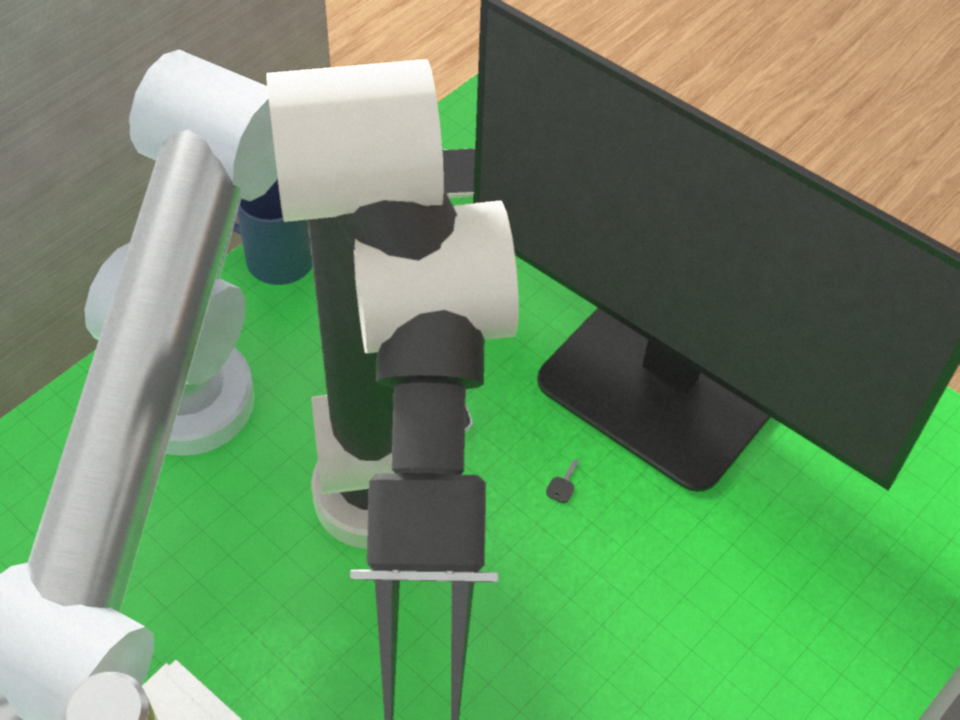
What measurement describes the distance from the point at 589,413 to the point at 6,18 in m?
0.76

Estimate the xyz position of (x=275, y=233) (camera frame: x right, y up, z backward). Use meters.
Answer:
(-0.214, 0.132, -1.408)

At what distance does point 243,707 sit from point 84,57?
80.1 centimetres

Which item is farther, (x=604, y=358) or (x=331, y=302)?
(x=604, y=358)

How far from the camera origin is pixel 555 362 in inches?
55.76

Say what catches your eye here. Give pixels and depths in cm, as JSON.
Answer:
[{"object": "key", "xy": [562, 486], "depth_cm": 133.7}]

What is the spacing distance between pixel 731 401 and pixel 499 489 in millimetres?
262

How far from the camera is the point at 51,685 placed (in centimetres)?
95.9

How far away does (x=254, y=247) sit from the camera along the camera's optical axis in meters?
1.44

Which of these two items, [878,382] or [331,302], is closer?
[331,302]

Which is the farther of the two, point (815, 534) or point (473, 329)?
point (815, 534)

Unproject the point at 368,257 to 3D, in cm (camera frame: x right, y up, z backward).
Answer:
(-6.9, 6.3, -83.1)

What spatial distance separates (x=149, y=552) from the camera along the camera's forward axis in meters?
1.29

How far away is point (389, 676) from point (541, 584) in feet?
1.52

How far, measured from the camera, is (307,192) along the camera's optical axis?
2.612 feet

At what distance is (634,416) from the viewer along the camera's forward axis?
1380 millimetres

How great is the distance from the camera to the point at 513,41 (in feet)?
3.93

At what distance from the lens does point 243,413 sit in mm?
1353
